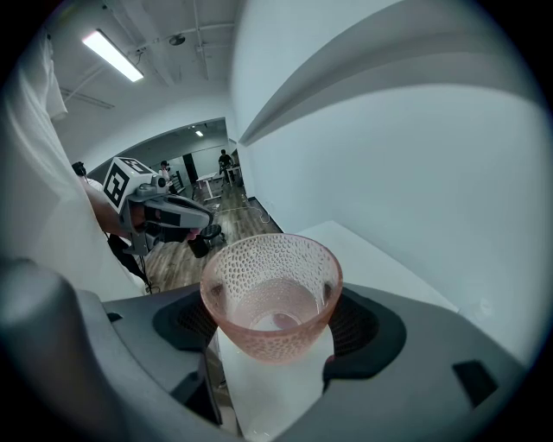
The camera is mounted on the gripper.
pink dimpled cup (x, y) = (x=271, y=290)
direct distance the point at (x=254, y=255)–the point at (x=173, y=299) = 2 in
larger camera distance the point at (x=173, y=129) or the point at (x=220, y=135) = the point at (x=220, y=135)
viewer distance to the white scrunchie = not in view
